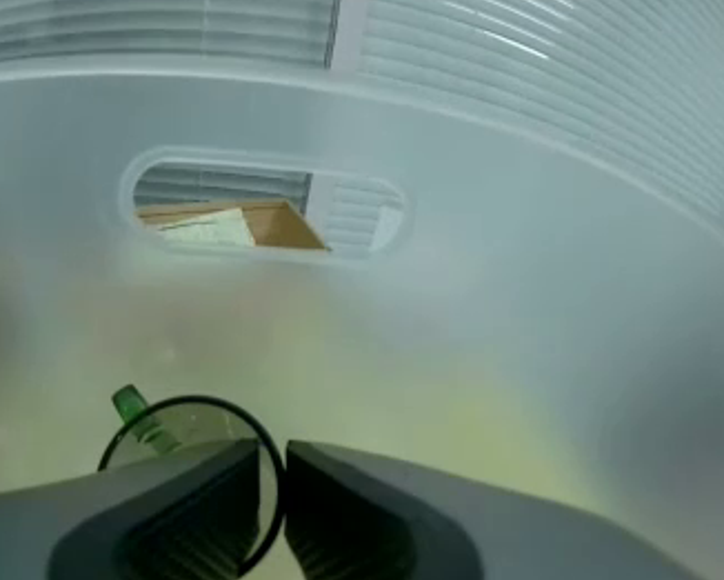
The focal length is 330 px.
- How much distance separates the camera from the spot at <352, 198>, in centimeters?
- about 48.0 centimeters
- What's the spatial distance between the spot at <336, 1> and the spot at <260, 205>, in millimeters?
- about 252 millimeters
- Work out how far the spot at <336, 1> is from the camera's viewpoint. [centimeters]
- about 30.4 centimeters
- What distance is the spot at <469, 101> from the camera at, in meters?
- about 0.423 meters
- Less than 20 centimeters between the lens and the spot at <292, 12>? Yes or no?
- no
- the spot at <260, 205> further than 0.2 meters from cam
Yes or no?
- yes
